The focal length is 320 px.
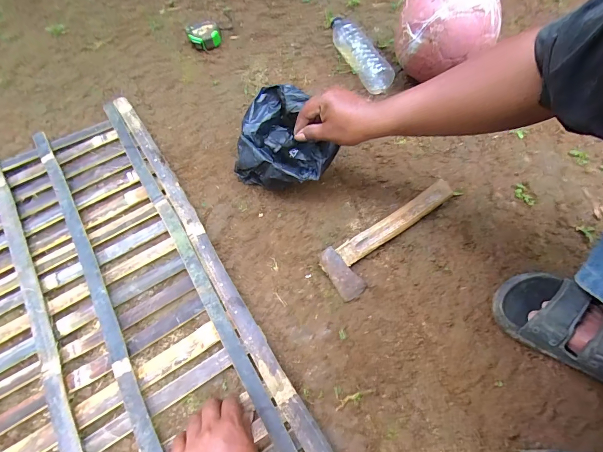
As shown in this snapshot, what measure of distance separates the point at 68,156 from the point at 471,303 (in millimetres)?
833

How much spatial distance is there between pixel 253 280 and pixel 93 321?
26.8cm

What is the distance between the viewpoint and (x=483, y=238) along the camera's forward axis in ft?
1.837

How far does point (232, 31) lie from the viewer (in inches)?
34.34

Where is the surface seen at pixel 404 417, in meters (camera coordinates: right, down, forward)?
(0.143, 0.265, 0.448)

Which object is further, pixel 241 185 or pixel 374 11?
pixel 374 11

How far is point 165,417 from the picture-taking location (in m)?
0.461

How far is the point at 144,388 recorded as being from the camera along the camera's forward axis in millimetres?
473

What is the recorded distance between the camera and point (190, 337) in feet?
1.627

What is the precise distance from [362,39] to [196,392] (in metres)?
0.750

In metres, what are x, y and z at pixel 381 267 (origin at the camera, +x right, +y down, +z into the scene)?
(0.136, 0.070, 0.550)

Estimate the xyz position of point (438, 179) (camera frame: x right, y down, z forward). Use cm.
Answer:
(25.7, -8.8, 60.8)

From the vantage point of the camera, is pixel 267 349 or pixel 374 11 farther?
pixel 374 11

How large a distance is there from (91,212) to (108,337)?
10.16 inches

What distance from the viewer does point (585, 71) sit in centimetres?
29.0

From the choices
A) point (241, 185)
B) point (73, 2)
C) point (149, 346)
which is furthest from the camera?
point (73, 2)

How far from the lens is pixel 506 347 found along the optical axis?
1.594 feet

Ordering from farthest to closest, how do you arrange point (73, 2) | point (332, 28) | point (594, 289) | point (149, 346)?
point (73, 2), point (332, 28), point (149, 346), point (594, 289)

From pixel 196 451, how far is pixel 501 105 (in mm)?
533

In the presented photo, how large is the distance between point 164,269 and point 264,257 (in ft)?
0.564

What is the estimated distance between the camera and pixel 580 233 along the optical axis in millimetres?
555

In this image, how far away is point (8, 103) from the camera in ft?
2.630
